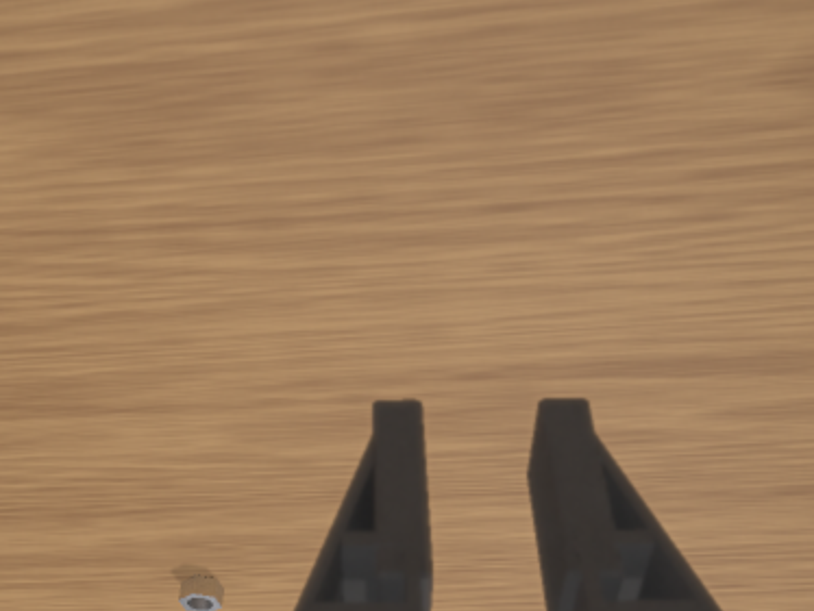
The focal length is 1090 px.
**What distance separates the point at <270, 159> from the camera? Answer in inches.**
9.1 in

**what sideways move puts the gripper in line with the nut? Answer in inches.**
Left 2.5 in

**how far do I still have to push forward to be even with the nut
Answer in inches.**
3.9 in

